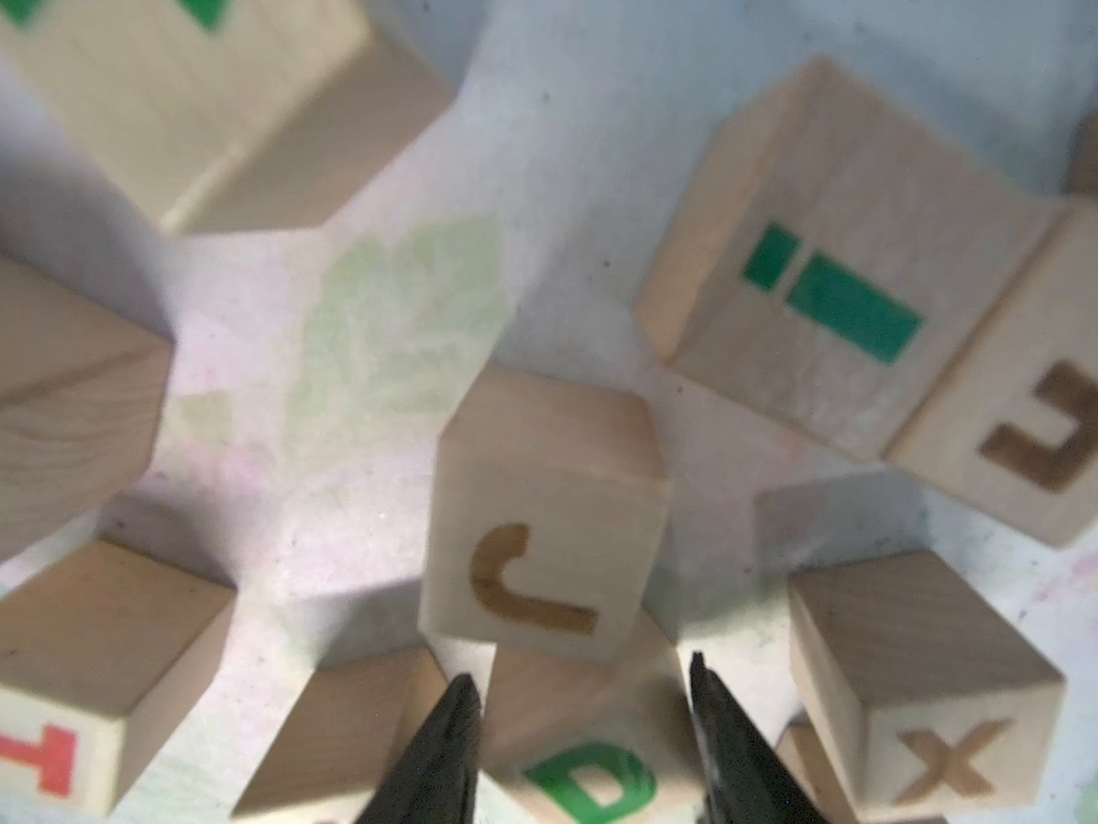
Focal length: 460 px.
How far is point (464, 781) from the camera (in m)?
0.082
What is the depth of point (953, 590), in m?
0.086
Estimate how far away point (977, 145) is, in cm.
6.8
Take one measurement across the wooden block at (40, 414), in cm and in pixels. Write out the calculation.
Physical size ≈ 3.8 cm
Opposite edges: (40, 275), (40, 538)
Size in the image = 538 - 275 = 263 px
